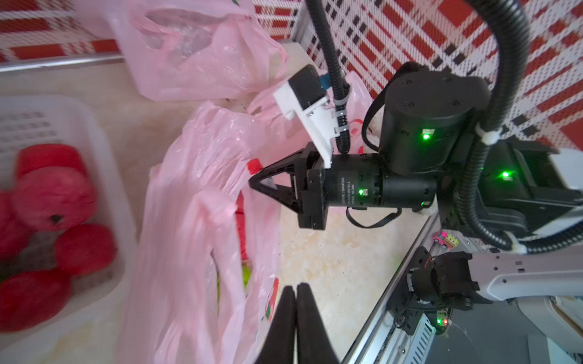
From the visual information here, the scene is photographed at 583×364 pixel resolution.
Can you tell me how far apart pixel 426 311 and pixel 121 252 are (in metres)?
0.571

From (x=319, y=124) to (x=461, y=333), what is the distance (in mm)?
577

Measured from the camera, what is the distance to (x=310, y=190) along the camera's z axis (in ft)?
0.661

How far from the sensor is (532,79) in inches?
16.88

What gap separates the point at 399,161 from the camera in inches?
6.75

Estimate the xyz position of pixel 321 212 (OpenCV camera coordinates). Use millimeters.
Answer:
(29, 31, 206)

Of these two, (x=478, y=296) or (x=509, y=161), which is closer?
(x=509, y=161)

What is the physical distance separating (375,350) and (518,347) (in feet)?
1.395

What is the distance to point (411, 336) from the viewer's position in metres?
0.418

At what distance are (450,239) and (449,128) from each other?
0.543 meters

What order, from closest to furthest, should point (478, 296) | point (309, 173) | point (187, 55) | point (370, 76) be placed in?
point (309, 173) → point (478, 296) → point (187, 55) → point (370, 76)

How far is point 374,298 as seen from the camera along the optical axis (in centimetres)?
42.7

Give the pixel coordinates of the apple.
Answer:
(246,274)

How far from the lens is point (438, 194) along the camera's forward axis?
0.199 metres

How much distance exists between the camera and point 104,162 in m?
0.257

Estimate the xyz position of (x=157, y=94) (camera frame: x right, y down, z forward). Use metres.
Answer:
(-0.246, -0.147, 0.372)

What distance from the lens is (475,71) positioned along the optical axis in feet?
1.573

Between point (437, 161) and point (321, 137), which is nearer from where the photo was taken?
point (437, 161)
